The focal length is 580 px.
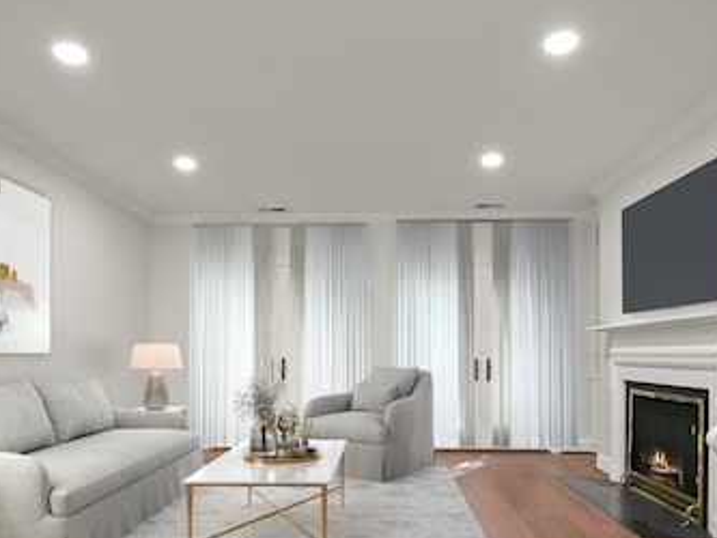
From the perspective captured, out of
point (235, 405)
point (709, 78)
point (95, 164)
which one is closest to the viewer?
point (709, 78)

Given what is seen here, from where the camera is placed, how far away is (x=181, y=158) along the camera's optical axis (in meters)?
4.74

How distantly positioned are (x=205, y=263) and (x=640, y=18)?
16.1 ft

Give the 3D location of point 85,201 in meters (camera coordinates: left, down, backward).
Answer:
(2.41, -0.56, -5.26)

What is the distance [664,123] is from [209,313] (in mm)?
4671

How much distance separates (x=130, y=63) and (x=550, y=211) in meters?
4.49

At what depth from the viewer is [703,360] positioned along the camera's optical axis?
3597mm

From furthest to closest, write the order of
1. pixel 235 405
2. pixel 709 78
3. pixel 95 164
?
1. pixel 235 405
2. pixel 95 164
3. pixel 709 78

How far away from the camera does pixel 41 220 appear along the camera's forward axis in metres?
4.51

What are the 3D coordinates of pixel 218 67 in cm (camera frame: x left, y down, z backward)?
(75, -106, -330)

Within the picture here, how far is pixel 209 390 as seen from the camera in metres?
6.33

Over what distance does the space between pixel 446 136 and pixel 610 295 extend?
2200 millimetres

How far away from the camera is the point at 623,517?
3609mm

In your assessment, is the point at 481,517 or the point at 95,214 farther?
the point at 95,214

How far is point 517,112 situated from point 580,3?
1.17 metres

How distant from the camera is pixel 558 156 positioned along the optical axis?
4.70 metres

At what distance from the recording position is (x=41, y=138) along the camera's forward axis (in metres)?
4.36

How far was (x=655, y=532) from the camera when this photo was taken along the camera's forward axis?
330 centimetres

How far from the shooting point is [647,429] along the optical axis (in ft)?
14.1

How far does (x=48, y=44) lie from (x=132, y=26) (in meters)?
0.50

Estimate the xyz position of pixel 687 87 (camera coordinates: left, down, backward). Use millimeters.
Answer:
(-1917, -1030, -3529)

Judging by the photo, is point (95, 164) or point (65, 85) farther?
point (95, 164)

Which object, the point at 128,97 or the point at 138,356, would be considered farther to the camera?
the point at 138,356
